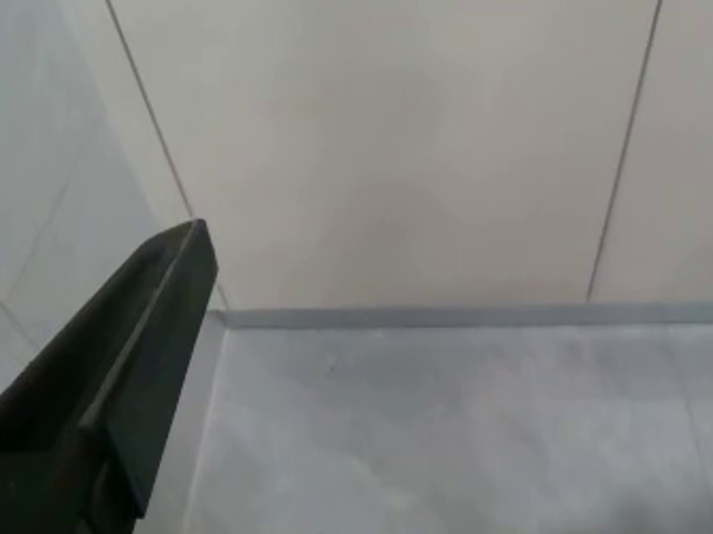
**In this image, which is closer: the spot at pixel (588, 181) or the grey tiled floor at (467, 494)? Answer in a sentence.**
Checking the spot at pixel (588, 181) against the grey tiled floor at (467, 494), the one with less depth is the spot at pixel (588, 181).

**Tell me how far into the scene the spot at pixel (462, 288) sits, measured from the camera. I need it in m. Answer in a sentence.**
The depth of the spot at pixel (462, 288) is 0.699 m.

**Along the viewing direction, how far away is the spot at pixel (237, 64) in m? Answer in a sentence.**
The scene depth at the spot at pixel (237, 64) is 0.520 m.

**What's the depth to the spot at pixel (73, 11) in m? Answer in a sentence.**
The scene depth at the spot at pixel (73, 11) is 0.499 m.

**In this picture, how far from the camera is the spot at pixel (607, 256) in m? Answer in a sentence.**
From the viewpoint of this photo, the spot at pixel (607, 256) is 0.659 m away.

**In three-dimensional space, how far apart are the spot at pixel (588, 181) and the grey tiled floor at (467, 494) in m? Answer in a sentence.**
The real-world distance between the spot at pixel (588, 181) and the grey tiled floor at (467, 494) is approximately 0.340 m.

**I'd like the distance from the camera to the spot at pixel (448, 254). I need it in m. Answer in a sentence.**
The spot at pixel (448, 254) has a depth from the camera of 0.663 m.

